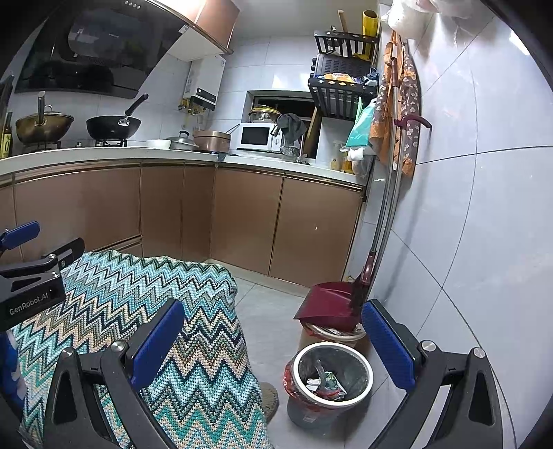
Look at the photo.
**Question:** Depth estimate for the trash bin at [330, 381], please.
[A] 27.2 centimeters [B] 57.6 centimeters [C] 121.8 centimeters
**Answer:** [B] 57.6 centimeters

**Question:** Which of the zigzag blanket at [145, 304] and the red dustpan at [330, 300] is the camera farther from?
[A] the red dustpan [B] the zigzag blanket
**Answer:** [A] the red dustpan

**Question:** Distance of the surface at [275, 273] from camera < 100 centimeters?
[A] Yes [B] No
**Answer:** [B] No

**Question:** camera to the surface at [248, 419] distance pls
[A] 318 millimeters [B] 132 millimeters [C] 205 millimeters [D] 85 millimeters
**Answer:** [C] 205 millimeters

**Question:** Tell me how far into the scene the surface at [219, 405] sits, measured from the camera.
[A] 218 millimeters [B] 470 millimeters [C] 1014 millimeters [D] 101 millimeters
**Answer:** [A] 218 millimeters

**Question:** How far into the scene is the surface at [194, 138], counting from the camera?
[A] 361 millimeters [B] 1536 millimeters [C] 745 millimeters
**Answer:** [B] 1536 millimeters

